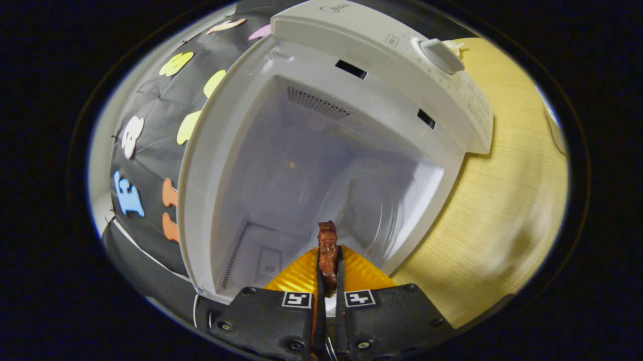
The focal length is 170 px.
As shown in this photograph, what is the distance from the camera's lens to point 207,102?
62 mm

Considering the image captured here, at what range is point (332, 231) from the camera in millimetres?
127

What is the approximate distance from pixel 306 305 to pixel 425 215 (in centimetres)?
14.4

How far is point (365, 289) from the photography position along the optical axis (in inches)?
2.85

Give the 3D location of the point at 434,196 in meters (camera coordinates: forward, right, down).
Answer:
(0.134, 0.111, 0.014)

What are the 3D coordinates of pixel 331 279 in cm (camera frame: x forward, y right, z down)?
(9.0, 0.5, 7.2)

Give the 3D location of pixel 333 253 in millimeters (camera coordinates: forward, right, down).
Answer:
(109, 7, 58)

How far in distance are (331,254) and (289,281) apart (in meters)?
0.039

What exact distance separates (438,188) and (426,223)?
1.80 inches

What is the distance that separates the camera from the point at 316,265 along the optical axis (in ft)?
0.329

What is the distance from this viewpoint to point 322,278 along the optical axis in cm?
8.8

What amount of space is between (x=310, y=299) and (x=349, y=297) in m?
0.019

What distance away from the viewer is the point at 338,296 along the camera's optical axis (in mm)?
65

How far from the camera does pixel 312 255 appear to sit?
117mm

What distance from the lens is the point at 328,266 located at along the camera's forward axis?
0.097 m

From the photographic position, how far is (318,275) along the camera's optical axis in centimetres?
8.9
